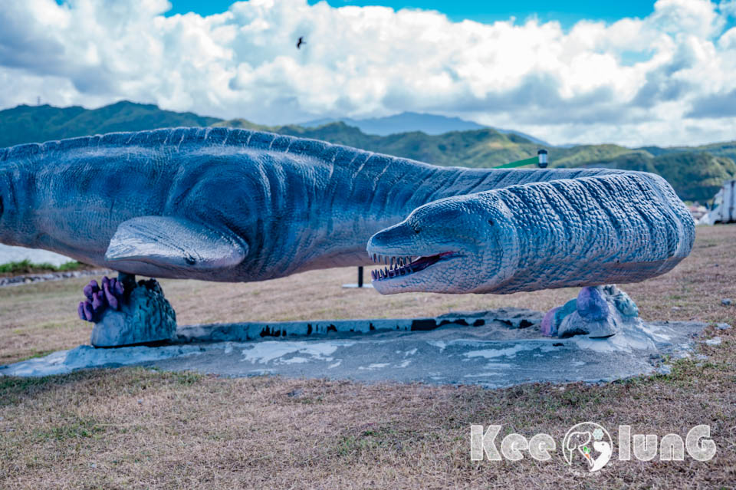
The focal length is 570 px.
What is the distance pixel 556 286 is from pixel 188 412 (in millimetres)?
2751

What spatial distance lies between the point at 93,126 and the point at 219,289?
5774cm

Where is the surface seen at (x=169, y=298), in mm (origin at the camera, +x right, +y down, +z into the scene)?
(-4300, 1160, 12414)

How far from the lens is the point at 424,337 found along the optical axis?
17.9 feet

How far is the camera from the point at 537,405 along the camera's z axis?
3578 mm

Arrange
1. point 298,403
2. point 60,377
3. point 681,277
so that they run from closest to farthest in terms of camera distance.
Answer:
1. point 298,403
2. point 60,377
3. point 681,277

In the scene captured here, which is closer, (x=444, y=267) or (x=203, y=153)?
(x=444, y=267)

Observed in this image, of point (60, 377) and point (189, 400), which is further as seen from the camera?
point (60, 377)

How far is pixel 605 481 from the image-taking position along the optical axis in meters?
2.60

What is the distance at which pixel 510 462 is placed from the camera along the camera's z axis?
2.85m

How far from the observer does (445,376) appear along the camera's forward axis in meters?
4.39

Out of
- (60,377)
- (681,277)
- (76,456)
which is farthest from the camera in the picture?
(681,277)

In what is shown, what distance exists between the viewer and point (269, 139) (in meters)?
6.01

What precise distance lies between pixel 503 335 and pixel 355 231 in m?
1.76

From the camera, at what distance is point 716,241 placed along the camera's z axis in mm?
11961

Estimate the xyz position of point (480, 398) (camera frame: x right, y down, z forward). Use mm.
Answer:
(745, 1017, 3809)

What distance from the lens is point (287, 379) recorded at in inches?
185

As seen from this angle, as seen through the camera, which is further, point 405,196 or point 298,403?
point 405,196

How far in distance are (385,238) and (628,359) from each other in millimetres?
2165

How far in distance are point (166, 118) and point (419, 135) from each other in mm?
27858

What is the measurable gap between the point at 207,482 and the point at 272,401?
1269mm

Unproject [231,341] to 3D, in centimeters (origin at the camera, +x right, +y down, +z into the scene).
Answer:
(-153, 108, 642)

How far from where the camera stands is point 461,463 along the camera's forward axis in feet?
9.45
